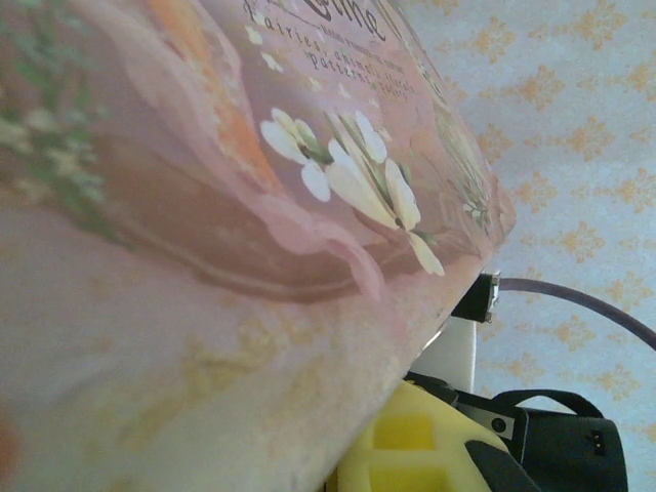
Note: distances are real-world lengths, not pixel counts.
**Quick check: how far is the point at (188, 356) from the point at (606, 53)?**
~65 cm

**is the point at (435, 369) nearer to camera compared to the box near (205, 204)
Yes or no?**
no

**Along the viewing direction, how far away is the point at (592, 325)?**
59 cm.

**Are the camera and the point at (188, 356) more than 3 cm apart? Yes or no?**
yes

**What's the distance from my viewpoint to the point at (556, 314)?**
About 61 cm from the camera.

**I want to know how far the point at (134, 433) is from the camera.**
Estimated at 4 cm.

